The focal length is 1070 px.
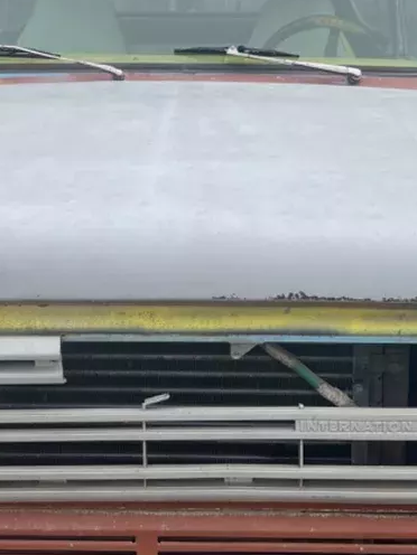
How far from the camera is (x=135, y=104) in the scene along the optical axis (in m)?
2.73

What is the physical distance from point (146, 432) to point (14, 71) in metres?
1.58

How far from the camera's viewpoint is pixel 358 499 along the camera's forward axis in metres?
1.88

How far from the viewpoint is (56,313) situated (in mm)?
1775

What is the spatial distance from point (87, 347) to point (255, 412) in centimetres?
30

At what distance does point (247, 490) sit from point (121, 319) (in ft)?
1.24

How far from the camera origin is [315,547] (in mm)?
1906

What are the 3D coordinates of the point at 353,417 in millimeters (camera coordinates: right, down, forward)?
(243, 234, 1820)

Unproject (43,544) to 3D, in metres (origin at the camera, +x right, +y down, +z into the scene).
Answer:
(-0.29, 0.46, 1.91)

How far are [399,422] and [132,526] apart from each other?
1.63 feet

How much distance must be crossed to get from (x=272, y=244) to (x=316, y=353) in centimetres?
23

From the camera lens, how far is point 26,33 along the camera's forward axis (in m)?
3.27

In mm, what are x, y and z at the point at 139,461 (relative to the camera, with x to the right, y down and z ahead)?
(-122, 323, 1924)

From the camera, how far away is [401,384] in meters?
1.90

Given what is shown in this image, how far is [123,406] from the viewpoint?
186 cm

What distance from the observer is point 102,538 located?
75.3 inches

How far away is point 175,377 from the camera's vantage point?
1.88 m

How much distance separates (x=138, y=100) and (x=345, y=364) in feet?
3.76
